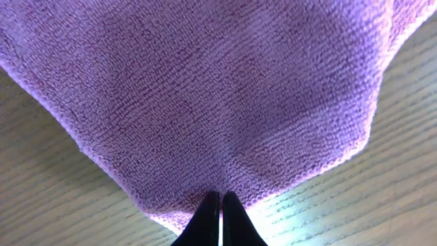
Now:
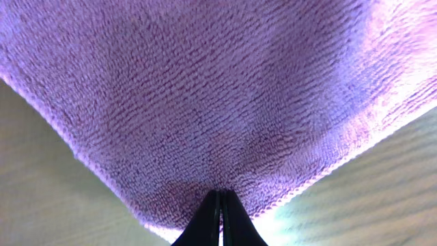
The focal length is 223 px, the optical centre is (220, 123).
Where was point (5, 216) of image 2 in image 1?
out of view
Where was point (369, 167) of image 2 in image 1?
[327, 189]
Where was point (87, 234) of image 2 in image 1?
out of view
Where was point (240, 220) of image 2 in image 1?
on the gripper
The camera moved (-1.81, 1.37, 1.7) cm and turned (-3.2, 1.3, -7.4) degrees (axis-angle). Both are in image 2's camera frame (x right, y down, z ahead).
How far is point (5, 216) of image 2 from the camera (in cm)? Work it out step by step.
Match in image 1: out of view, so can't triangulate
Estimated depth ≈ 9.2 cm
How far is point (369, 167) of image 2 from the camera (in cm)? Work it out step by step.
Match in image 1: (327, 189)
Lens distortion: small
Without the rotation = (327, 189) rotated by (3.2, -1.3, 7.4) degrees = (311, 188)
Disparity in x = 311 − 369 = -58 px
Pixels from centre = 311 − 220 = 91 px
Depth = (focal length × move right − pixels from centre × move ahead) / disparity = (223 × (-1.81) − 91 × 1.7) / (-58) = (-403.63 − 154.7) / (-58) = -558.33 / (-58) = 9.6 cm
